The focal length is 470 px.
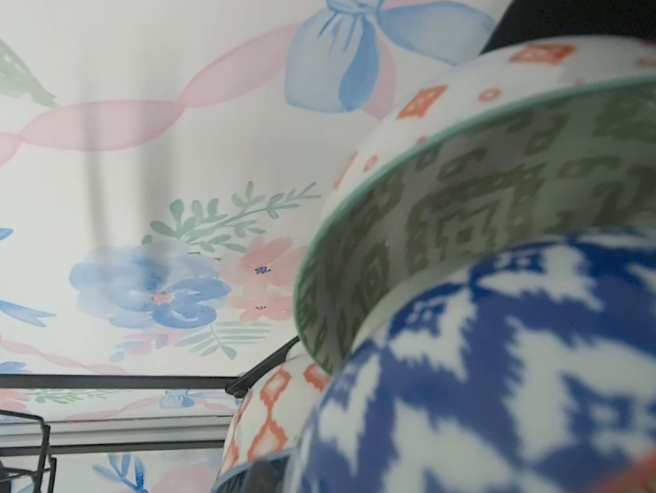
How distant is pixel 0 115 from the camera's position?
235 millimetres

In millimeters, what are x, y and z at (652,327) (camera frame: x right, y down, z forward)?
(34, 8, 53)

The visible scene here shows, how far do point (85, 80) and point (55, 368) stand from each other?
40.2 centimetres

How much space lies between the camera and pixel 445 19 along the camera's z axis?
0.227 m

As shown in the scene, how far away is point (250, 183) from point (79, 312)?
231 mm

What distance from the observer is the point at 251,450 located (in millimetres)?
172

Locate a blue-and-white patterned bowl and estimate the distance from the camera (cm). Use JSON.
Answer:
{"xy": [560, 381], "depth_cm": 5.2}

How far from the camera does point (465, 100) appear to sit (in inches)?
3.48

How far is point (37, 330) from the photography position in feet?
1.443

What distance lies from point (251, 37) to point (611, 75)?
0.177m

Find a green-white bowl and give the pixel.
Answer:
[597,179]

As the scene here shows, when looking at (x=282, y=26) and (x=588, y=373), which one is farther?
(x=282, y=26)

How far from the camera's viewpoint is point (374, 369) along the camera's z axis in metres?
0.068

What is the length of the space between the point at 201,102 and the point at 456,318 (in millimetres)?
219

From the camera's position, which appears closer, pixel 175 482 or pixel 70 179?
pixel 70 179

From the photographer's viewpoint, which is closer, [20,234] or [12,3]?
[12,3]

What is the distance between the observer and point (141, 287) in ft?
1.302

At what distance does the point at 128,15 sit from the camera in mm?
202

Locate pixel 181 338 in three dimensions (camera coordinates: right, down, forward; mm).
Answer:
(-158, 90, 491)
